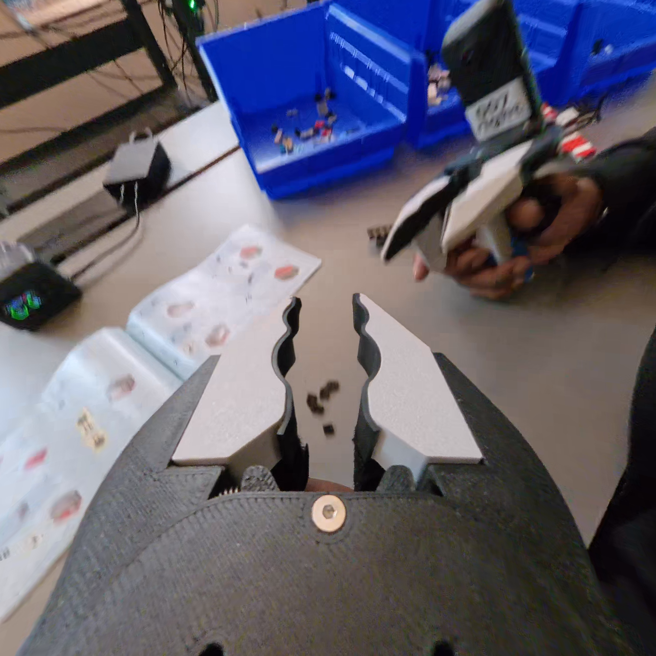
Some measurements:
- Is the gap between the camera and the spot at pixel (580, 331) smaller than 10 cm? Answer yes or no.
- no
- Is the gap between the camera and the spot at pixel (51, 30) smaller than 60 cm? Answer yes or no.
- no
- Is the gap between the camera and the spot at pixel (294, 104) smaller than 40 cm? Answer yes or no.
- no
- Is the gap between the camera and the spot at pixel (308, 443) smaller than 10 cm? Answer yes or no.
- no
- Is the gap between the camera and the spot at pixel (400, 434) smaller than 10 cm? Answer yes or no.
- yes
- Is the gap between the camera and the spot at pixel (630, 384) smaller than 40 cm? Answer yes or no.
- yes
